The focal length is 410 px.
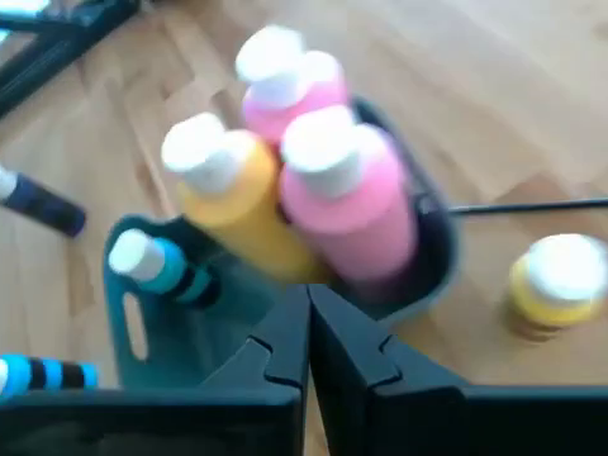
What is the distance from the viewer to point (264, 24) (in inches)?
16.80

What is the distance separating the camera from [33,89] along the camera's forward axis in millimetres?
527

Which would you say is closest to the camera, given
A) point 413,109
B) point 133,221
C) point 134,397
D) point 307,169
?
point 134,397

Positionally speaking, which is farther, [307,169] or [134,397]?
[307,169]

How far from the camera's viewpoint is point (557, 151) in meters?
0.283

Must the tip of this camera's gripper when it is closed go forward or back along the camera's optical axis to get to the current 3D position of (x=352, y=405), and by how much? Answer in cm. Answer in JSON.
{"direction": "back", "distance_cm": 4.1}

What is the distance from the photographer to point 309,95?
7.13 inches

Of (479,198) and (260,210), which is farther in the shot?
(479,198)

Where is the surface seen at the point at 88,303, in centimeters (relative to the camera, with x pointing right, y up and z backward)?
(-19.8, -6.9, -36.1)

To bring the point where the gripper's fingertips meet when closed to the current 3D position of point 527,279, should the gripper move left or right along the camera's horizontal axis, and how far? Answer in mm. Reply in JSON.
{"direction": "right", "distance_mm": 90}

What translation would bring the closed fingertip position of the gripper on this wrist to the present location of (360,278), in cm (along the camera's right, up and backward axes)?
(2.7, -0.8, -11.0)

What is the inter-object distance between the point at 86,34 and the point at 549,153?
53.7 cm

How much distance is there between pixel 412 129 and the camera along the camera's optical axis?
32.4cm

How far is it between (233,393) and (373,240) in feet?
0.483

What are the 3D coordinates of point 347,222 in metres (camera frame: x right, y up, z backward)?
(0.016, 0.002, -0.160)

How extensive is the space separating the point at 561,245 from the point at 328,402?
0.131 m

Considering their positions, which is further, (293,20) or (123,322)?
(293,20)

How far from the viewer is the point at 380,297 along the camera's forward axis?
25.7cm

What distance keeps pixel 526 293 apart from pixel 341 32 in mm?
301

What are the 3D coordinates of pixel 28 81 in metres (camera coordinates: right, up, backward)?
(-0.368, 0.196, -0.519)

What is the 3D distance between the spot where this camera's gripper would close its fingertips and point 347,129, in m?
0.062

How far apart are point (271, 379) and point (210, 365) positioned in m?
0.255

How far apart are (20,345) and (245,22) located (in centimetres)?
39.7

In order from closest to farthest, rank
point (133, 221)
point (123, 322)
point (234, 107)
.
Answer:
point (123, 322)
point (133, 221)
point (234, 107)

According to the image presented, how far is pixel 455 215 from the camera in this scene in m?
0.288

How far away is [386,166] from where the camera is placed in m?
0.160

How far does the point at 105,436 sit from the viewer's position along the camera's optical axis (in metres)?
0.034
